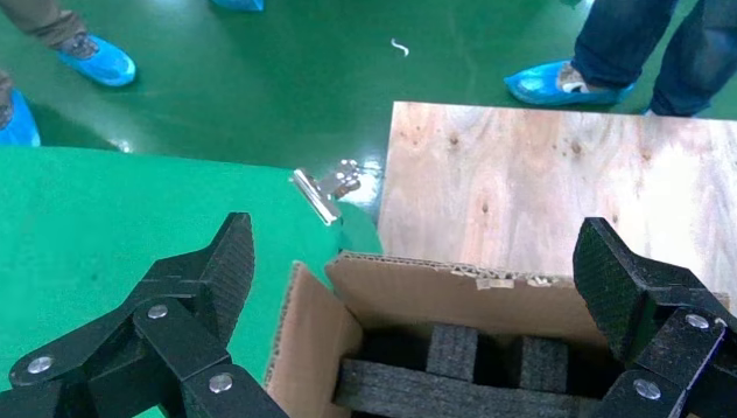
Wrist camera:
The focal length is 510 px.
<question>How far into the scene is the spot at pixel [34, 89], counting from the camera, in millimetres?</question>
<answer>1549</answer>
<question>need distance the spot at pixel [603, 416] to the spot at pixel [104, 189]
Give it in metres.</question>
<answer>0.62</answer>
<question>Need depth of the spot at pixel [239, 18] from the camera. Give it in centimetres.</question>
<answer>152</answer>
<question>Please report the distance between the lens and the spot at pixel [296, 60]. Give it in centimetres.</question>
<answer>144</answer>
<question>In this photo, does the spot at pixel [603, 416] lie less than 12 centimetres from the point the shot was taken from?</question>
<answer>Yes.</answer>
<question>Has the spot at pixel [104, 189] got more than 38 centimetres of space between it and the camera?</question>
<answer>Yes.</answer>
